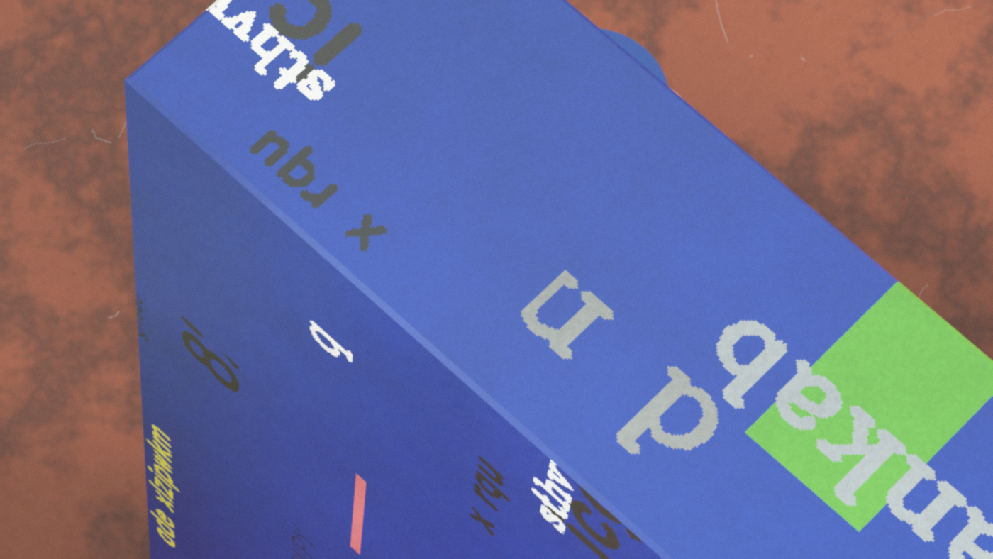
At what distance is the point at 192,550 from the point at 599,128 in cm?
17.6

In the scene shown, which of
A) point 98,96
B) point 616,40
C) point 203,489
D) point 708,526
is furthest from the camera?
point 98,96

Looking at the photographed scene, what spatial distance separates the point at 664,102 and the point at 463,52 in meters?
0.03

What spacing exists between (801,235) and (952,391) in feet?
0.10

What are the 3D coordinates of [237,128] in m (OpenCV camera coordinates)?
(-0.037, -0.022, 0.526)

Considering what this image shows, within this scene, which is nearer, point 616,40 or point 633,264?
point 633,264

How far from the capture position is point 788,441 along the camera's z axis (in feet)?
1.68

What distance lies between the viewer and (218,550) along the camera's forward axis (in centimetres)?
66.2

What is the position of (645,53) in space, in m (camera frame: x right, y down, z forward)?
(0.029, -0.044, 0.708)

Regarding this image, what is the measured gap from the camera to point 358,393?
0.55m

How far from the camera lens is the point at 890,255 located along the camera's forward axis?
0.84m

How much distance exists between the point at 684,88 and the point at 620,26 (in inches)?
0.86

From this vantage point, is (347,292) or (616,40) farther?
(616,40)

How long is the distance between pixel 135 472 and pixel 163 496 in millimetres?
139

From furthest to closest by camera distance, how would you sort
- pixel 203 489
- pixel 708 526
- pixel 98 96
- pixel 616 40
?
pixel 98 96 → pixel 616 40 → pixel 203 489 → pixel 708 526

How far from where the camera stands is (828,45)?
2.821ft

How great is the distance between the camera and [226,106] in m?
0.53

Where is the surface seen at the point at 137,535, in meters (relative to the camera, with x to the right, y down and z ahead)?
(-0.078, 0.055, 0.795)

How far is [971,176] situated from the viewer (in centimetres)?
84.7

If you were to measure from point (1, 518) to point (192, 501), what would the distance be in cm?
15.3

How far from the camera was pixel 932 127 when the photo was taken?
852mm

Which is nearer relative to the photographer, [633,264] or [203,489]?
[633,264]

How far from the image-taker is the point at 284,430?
58.6cm
